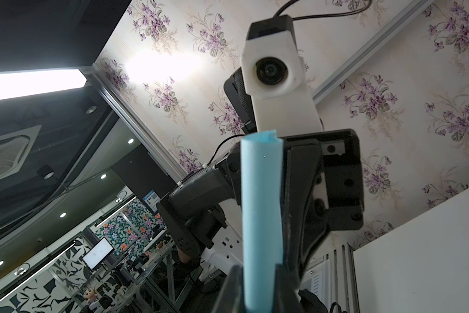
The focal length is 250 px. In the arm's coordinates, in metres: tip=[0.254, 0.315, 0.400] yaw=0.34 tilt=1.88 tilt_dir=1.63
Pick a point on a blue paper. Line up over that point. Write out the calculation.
Blue paper: pixel (261, 146)
Where the gripper would land: below the image
Error right in the image ≈ 0.034 m
Error up in the image ≈ -0.025 m (measured in the arm's xy plane; from this camera angle, the point appears above the landing spot)
Image right, in the arm's axes = (cos(yaw), sin(yaw)) = (cos(0.34), sin(0.34)) = (0.943, 0.333)
Image up, in the arm's axes = (-sin(yaw), cos(yaw)) = (-0.333, 0.943)
Move = error right × image right + error up × image up = 0.034 × (0.943, 0.333) + (-0.025) × (-0.333, 0.943) = (0.040, -0.012) m
New position = tip + move = (0.254, 0.315) + (0.040, -0.012) = (0.294, 0.303) m
Distance to move = √(0.040² + (-0.012)²) = 0.042 m
Lined up already (within 0.02 m)? 0.042 ≥ 0.02, so no
